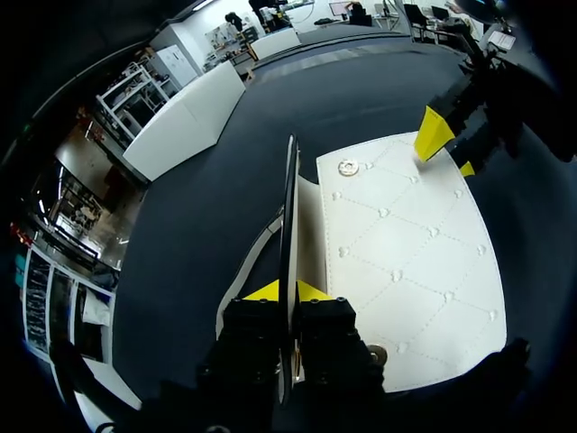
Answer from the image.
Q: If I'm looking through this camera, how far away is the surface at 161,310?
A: 22 centimeters
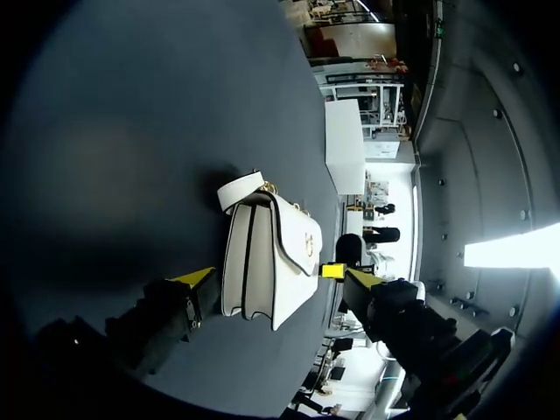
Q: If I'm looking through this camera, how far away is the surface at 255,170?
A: 23 centimeters
